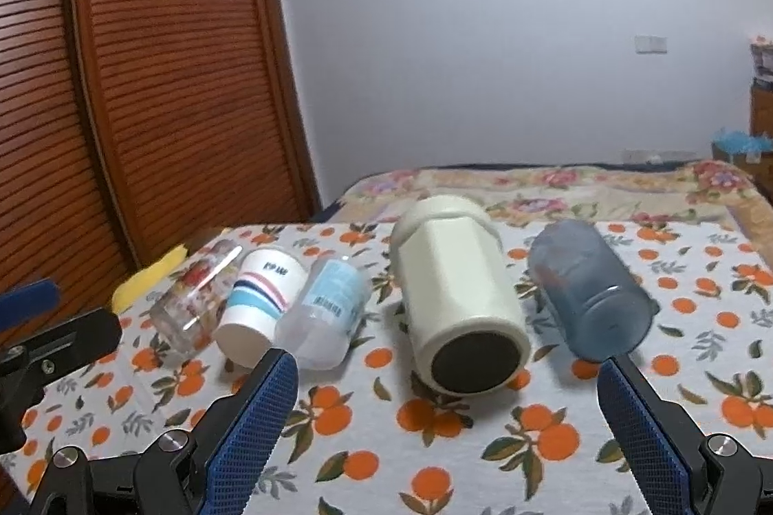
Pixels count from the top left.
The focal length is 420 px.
the cream tumbler at [467, 334] camera range: 9 inches.
the cream tumbler at [467, 334] grip opening: 3 inches.
Euclidean distance the wooden wardrobe at [101, 86] to the cream tumbler at [467, 334]: 36 inches.
depth at the wooden wardrobe: 24 inches.
